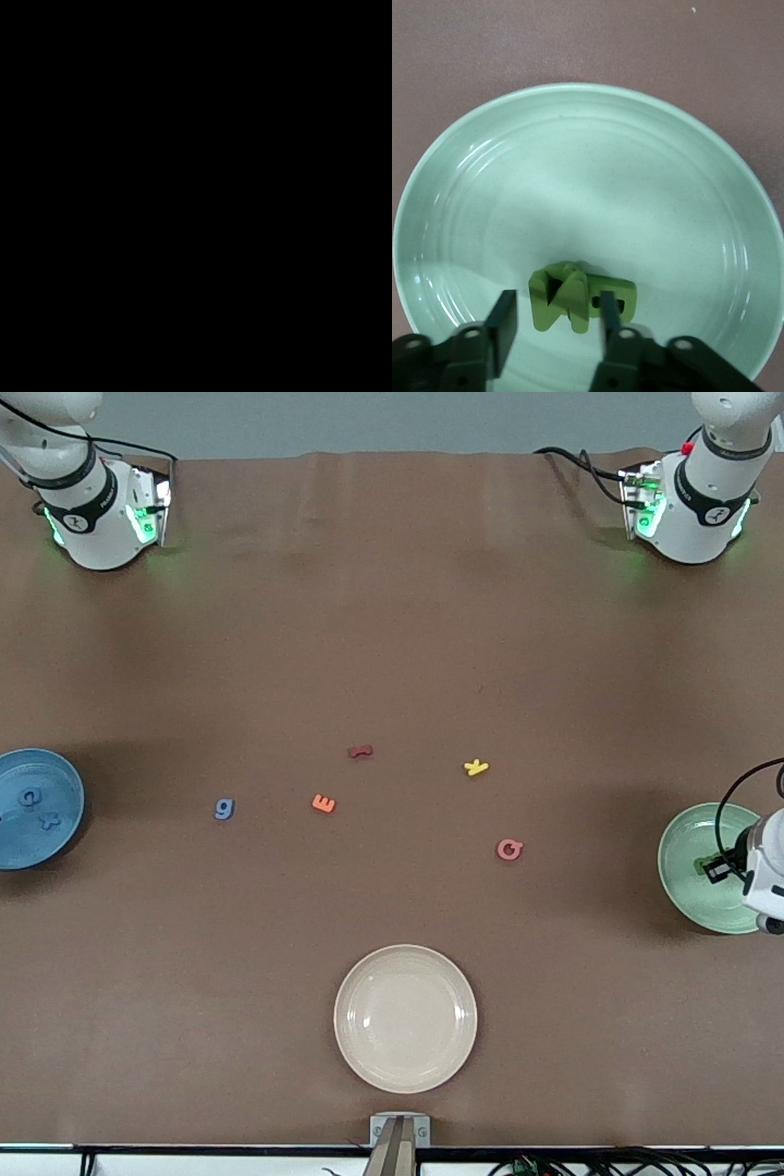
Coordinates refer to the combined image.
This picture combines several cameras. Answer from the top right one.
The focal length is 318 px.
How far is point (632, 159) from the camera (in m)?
0.160
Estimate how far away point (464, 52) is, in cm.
16.5
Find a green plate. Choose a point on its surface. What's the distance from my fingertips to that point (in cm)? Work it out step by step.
Where the fingertips would meet: pixel (556, 319), depth ≈ 16.4 cm
Green plate: pixel (705, 212), depth ≈ 16.0 cm
Ahead = object depth − fingertip depth = 16.0 − 16.4 = -0.4 cm
Right of the fingertips ≈ 7.5 cm
Down from the fingertips ≈ -5.6 cm
Distance = √(ahead² + right² + down²) = √((-0.4)² + 7.5² + (-5.6)²) = 9.4 cm
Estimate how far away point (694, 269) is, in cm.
17.1
